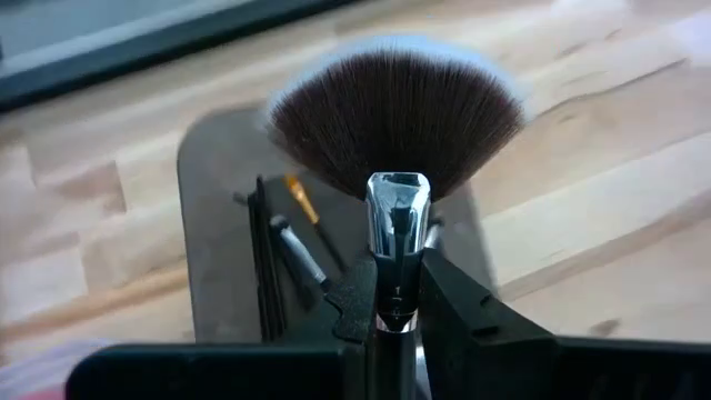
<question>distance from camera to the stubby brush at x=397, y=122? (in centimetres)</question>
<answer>The camera is 8.8 cm from the stubby brush at x=397, y=122.</answer>
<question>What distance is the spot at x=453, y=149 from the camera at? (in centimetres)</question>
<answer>I'd say 8.9 cm.</answer>
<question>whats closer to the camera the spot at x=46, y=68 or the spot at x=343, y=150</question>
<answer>The spot at x=343, y=150 is the nearer one.</answer>
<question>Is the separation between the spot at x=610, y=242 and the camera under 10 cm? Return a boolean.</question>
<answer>False</answer>
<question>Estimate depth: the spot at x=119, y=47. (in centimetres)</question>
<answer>Close to 25.1 cm.</answer>
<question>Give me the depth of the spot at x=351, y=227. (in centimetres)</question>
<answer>Depth: 23.6 cm.</answer>
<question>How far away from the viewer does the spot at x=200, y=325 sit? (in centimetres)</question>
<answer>Depth: 22.2 cm.</answer>
